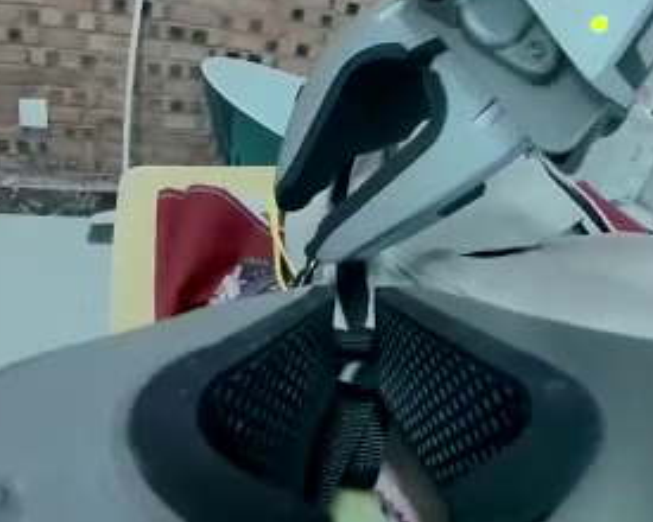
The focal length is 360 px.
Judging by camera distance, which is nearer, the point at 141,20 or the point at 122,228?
the point at 122,228

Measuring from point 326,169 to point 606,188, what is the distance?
8.140 feet

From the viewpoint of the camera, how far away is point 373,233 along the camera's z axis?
0.136 meters

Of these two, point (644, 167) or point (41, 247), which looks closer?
point (41, 247)

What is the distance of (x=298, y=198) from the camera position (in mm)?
168

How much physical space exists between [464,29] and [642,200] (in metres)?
3.282

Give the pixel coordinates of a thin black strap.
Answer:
(345, 402)

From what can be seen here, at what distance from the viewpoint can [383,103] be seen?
159 millimetres

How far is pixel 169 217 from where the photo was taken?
0.261m

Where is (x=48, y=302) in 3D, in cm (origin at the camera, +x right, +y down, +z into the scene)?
(-78.6, 17.6, 95.6)

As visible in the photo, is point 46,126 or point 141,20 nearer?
point 141,20

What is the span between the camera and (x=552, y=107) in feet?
0.287

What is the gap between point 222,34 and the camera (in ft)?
2.986

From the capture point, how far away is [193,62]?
0.945m

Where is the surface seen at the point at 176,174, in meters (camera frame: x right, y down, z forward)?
(-0.137, -0.071, 0.311)

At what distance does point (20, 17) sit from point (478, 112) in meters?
1.200

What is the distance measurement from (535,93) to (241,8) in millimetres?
1087

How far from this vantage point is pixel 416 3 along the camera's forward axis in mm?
104
